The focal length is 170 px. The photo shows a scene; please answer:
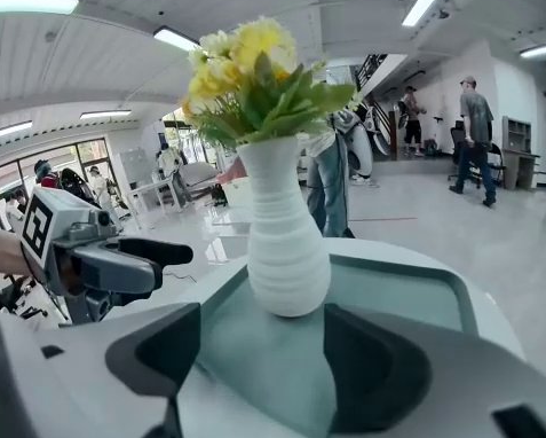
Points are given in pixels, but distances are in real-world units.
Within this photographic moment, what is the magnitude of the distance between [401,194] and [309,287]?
2.86 metres

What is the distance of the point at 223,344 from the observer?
18.0cm

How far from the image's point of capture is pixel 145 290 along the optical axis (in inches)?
4.35

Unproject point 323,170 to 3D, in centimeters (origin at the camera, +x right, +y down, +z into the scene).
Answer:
(37.4, -35.8, 123.7)

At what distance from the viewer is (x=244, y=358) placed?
0.533 ft

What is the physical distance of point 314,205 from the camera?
4.981 ft

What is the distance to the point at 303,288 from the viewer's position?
17.9 centimetres

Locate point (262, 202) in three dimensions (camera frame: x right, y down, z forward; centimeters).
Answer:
(-1.0, -1.6, 16.7)

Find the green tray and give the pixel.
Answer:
(414,295)

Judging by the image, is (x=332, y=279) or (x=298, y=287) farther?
(x=332, y=279)

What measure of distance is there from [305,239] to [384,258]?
179 millimetres

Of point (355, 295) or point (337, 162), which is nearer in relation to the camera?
point (355, 295)

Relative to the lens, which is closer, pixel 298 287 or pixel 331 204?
pixel 298 287

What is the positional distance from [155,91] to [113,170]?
9.039ft

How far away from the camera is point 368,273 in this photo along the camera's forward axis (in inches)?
9.88

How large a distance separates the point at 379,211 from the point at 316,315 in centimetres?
214.1

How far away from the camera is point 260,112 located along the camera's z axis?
0.14 meters

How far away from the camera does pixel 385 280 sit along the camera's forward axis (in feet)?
0.76
